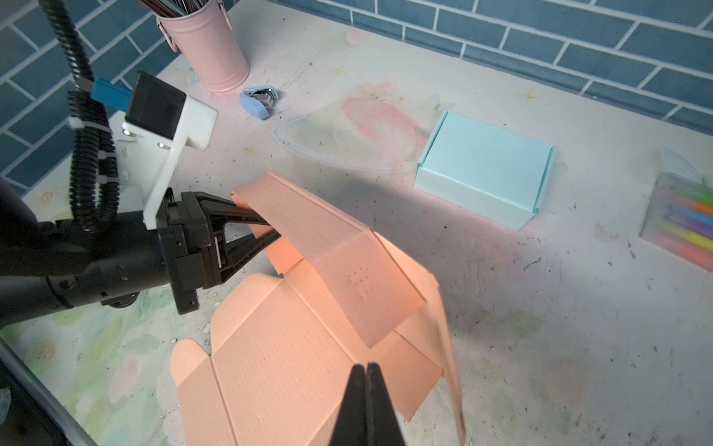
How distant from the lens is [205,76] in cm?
44.3

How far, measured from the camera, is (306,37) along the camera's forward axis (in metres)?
0.516

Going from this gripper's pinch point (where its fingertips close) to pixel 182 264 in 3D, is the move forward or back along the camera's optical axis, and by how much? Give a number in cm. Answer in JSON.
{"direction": "forward", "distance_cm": 7.8}

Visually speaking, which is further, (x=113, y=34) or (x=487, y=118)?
(x=113, y=34)

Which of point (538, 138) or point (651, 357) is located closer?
point (651, 357)

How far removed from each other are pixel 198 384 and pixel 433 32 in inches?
24.75

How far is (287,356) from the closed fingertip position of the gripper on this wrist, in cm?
14.9

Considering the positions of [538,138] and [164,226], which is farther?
[538,138]

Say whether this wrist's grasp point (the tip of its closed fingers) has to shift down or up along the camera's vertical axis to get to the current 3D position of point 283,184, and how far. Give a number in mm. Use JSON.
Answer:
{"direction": "up", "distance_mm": 87}

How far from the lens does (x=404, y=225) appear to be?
1.136 ft

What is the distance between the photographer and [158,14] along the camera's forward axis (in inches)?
14.46

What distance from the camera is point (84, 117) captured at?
15.0 centimetres

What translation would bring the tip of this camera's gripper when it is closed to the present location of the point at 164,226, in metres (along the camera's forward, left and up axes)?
(0.078, 0.135, 0.055)

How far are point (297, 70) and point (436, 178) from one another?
34.7 cm

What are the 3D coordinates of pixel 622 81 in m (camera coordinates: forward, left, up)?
(0.401, -0.413, 0.227)

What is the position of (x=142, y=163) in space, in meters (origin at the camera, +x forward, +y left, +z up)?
(0.173, 0.152, 0.045)

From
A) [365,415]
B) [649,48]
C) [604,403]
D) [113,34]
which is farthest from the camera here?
[113,34]

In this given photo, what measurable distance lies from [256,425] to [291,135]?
370 mm

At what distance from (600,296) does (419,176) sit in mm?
253

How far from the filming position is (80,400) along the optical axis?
0.292 metres

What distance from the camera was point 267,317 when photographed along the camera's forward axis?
0.823 ft

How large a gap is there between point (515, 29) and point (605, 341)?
1.484ft

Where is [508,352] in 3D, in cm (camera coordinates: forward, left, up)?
(28.2, -16.2, -12.5)

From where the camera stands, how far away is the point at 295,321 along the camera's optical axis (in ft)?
0.774

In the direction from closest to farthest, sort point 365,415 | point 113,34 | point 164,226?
point 365,415
point 164,226
point 113,34

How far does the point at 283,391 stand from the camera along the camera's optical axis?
0.203m
